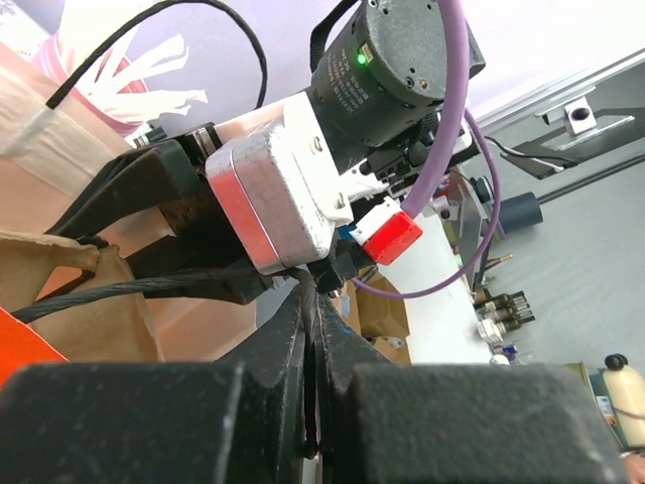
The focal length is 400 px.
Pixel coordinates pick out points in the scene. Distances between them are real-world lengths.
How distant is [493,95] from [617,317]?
6.832ft

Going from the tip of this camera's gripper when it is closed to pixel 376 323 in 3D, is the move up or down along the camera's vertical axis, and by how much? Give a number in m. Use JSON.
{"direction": "down", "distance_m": 0.430}

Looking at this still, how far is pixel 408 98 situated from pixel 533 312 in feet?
8.538

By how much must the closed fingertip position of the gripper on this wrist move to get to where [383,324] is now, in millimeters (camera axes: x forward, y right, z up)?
(2152, 402, -438)

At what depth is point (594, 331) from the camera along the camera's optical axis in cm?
218.5

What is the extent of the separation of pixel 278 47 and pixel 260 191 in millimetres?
603

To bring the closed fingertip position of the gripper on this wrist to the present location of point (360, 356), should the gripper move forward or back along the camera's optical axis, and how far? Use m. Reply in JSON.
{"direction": "back", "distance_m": 0.070}

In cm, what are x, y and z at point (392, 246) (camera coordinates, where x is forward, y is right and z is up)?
(12.7, 2.5, 0.0)

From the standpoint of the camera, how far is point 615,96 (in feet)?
6.367

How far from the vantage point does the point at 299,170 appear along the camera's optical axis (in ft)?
0.371

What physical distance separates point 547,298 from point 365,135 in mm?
2603

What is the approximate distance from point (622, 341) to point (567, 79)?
80.34 inches

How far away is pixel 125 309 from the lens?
0.627 feet

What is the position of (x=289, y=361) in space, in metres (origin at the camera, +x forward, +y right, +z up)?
(0.076, -0.005, -0.022)

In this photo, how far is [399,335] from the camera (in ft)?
7.866

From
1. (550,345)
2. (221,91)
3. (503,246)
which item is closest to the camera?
(221,91)

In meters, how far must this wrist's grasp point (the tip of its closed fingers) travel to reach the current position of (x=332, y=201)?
0.041

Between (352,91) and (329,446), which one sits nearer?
(329,446)

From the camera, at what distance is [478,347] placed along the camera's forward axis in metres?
2.336

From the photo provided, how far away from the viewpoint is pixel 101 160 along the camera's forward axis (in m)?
0.238

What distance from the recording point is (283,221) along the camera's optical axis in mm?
115

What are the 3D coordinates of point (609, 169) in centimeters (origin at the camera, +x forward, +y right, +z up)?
(244.1, 184.3, 47.4)

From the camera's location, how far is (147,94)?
0.387m

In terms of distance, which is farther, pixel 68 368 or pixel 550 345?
pixel 550 345

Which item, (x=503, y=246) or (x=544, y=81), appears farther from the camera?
(x=503, y=246)

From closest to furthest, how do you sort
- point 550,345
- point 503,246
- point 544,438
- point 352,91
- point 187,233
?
point 544,438 < point 352,91 < point 187,233 < point 550,345 < point 503,246

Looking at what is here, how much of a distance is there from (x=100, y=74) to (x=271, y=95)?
0.357m
